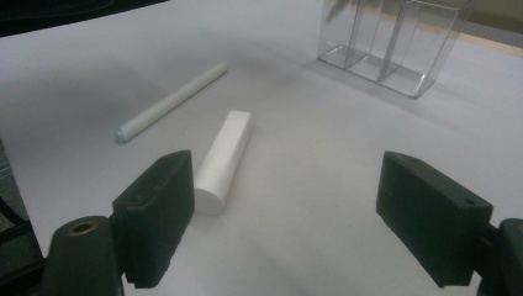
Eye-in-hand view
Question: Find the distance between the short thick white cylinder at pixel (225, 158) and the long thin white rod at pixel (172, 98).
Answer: approximately 4in

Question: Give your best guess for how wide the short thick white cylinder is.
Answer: approximately 1in

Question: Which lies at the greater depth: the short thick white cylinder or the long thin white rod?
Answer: the long thin white rod

